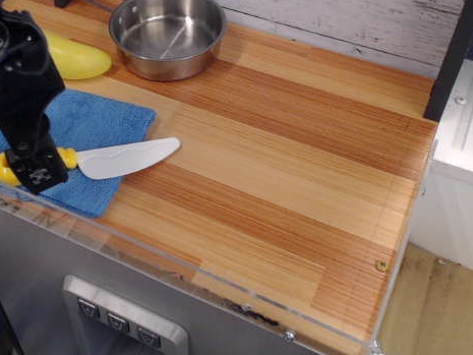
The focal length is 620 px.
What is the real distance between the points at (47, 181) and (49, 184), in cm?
0.4
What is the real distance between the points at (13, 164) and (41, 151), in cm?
1.8
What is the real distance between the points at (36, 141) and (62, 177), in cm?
4.6
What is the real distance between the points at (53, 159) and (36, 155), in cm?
1.3
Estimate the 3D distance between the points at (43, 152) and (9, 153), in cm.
2.1
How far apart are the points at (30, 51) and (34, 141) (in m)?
0.057
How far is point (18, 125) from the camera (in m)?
0.364
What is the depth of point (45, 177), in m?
0.403
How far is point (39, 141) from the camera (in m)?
0.373
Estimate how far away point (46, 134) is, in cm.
37.9
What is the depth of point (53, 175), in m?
0.405
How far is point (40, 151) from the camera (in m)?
0.369
